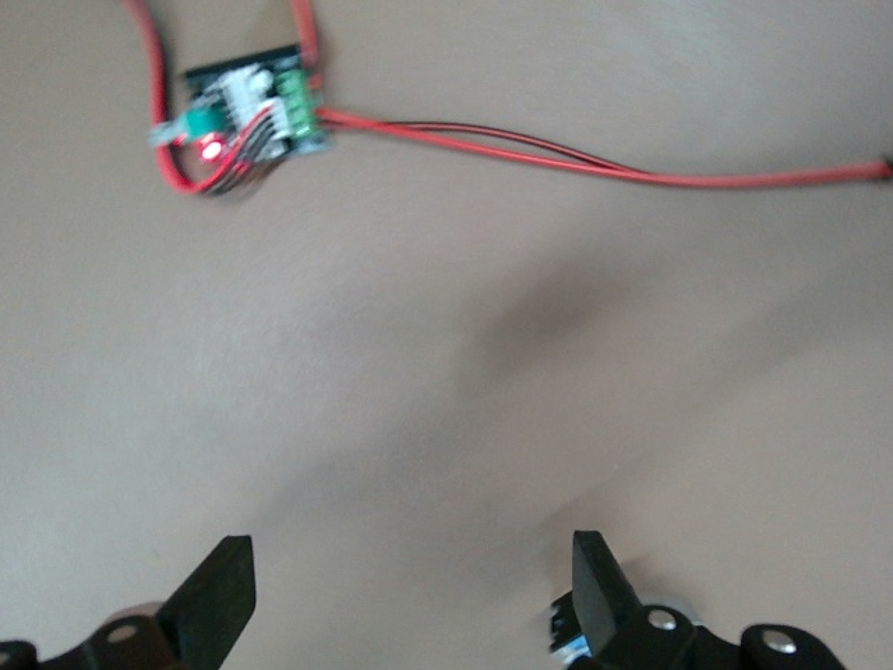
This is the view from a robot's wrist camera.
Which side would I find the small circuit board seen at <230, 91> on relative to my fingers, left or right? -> Left.
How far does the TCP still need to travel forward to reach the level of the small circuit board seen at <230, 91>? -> 3.7 cm.
